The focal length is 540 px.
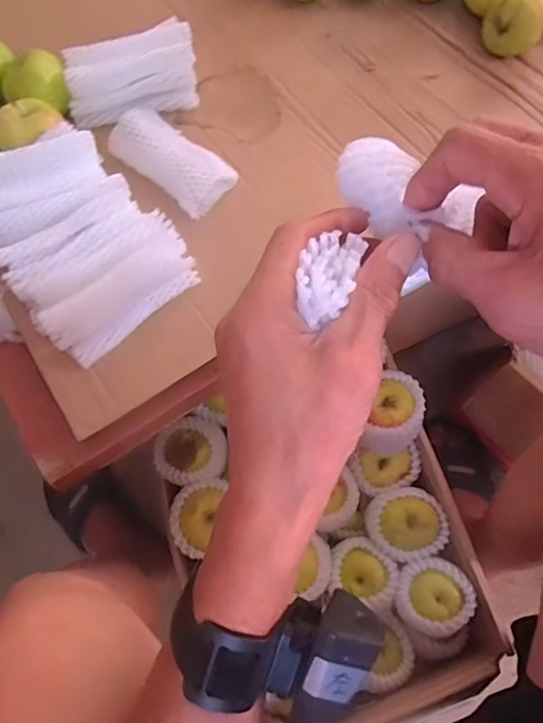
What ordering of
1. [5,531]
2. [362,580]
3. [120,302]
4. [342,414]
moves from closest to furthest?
[342,414] < [120,302] < [362,580] < [5,531]

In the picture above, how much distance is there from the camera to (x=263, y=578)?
0.233 meters

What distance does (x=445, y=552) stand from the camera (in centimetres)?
57.5

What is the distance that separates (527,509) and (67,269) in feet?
1.449

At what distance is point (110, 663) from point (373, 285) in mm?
261

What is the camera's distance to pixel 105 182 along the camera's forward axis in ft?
1.559

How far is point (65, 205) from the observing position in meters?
0.472

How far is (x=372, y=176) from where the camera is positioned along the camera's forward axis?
26.5cm

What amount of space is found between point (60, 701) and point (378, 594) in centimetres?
35.3

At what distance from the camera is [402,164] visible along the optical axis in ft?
0.861

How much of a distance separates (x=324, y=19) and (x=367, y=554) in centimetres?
58.9

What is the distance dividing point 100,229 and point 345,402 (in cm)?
31.9

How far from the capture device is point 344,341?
23.2cm

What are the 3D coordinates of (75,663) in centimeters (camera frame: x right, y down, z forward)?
(-10.8, 16.6, 29.8)

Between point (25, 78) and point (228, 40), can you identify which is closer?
point (25, 78)

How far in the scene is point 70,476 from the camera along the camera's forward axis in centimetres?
43.9

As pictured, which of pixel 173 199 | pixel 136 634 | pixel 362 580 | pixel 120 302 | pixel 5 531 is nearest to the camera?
pixel 136 634

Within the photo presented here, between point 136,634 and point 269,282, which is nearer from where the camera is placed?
point 269,282

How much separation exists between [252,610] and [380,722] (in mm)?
456

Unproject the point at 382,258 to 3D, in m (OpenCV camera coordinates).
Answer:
(0.050, -0.046, 0.242)

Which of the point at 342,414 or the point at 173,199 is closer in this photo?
the point at 342,414

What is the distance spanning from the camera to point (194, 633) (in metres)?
0.238

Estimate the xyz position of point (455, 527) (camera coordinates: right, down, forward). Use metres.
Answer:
(0.193, 0.175, 0.568)
